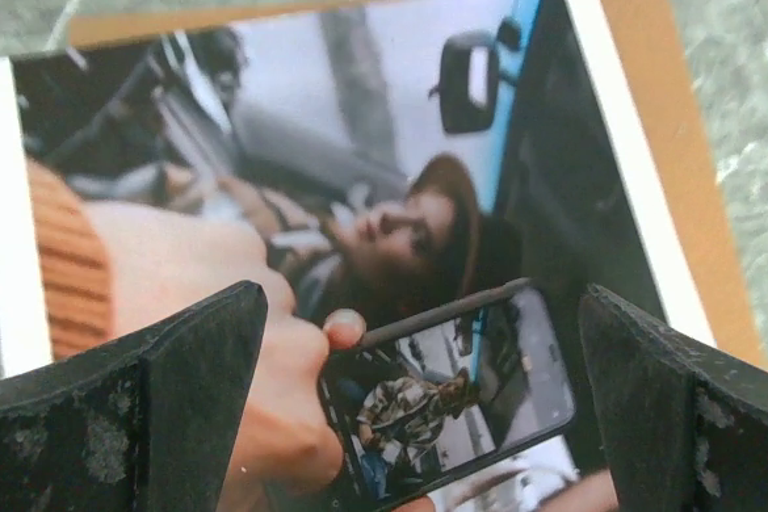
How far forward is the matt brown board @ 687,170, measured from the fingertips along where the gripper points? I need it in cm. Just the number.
13

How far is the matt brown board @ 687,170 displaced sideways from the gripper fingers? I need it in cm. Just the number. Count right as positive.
13

